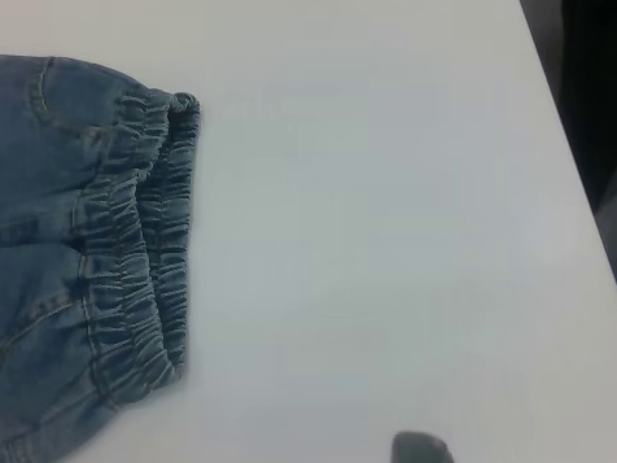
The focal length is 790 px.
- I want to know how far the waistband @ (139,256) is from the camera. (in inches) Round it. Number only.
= 20
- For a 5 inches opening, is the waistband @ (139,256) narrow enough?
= Yes.
